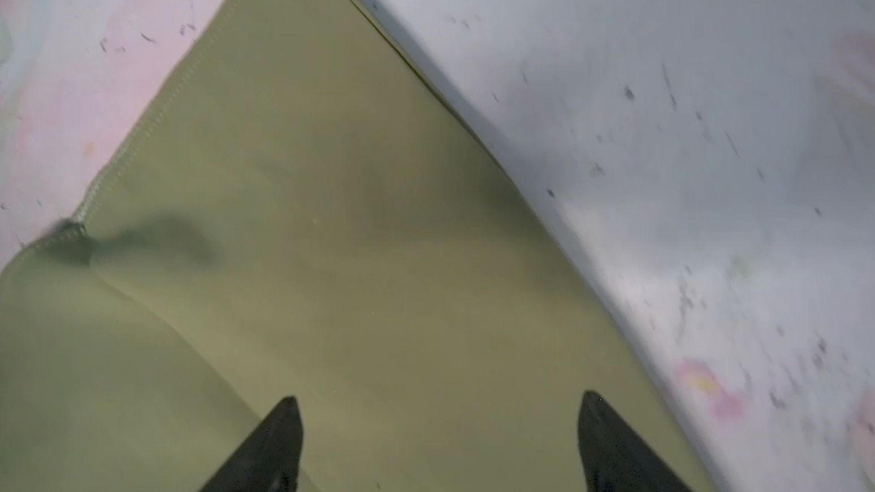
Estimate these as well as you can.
Q: Compute the distance between the fingertips and the skirt seen at [323, 222]. Measure in metres.
A: 0.111
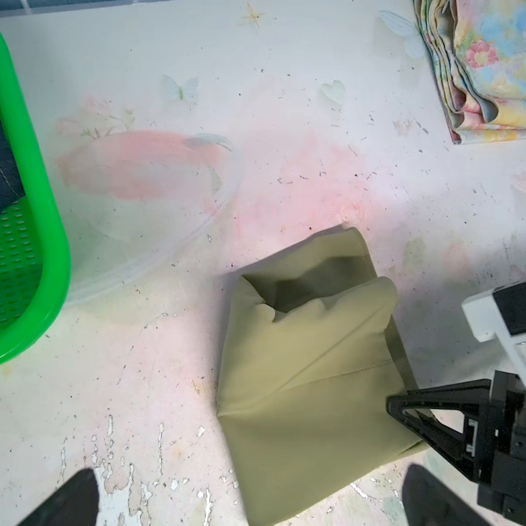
Q: Compute the distance between the fingertips and the green basket seen at [47, 239]. Measure in metres.
A: 0.197
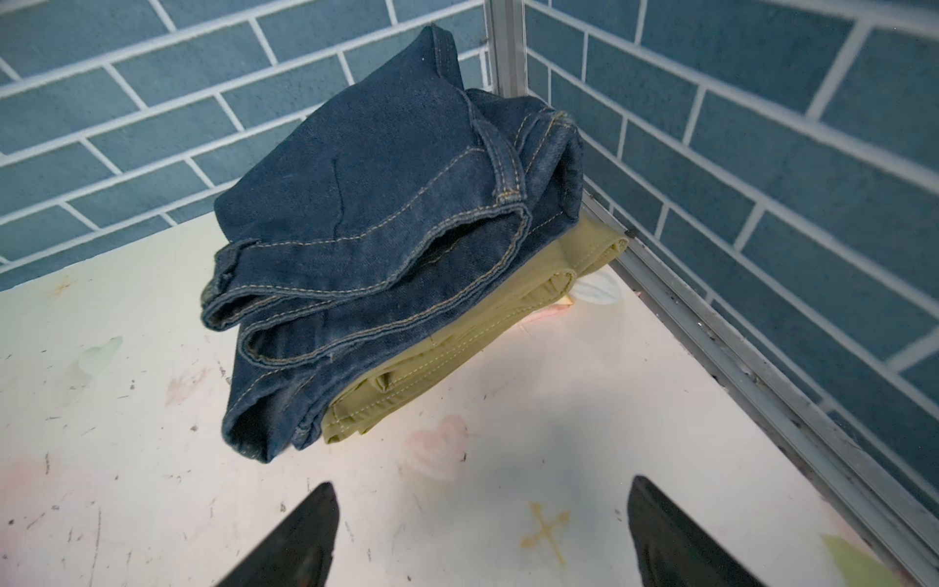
Q: Compute the distance between the fingertips and the metal rail seen at [712, 326]. Measure in metres.
A: 0.246
